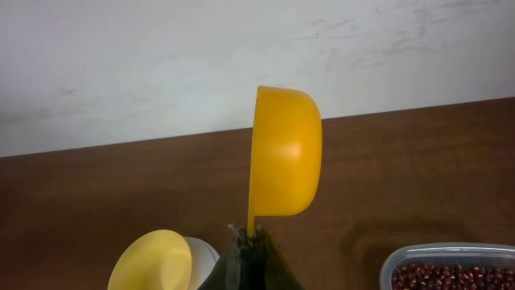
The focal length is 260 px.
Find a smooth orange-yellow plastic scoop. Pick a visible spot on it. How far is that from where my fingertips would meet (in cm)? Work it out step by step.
Where the fingertips would meet: pixel (254, 240), depth ≈ 9.5 cm
Smooth orange-yellow plastic scoop: pixel (286, 134), depth ≈ 9.9 cm
Ahead = object depth - fingertip depth = 9.9 - 9.5 = 0.4 cm
Right of the fingertips ≈ 1.2 cm
Down from the fingertips ≈ -3.9 cm
Distance = sqrt(ahead^2 + right^2 + down^2) = sqrt(0.4^2 + 1.2^2 + (-3.9)^2) = 4.1 cm
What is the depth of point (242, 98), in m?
0.53
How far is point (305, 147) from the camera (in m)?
0.10
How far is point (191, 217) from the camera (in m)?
0.47
